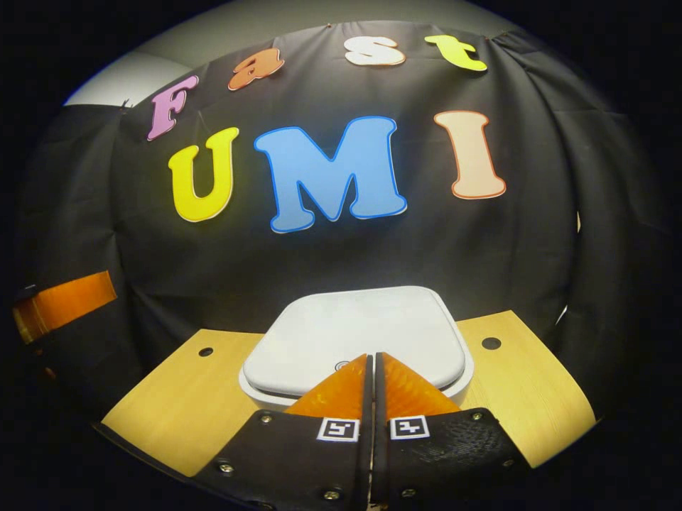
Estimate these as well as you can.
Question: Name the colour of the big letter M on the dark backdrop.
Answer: Blue

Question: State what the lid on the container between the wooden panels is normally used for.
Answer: It is used to cover and close the container.

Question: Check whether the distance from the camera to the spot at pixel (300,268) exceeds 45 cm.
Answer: yep

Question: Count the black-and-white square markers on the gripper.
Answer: There are two square markers on the gripper.

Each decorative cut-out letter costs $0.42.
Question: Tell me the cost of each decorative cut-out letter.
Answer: Each decorative cut-out letter costs $0.42.

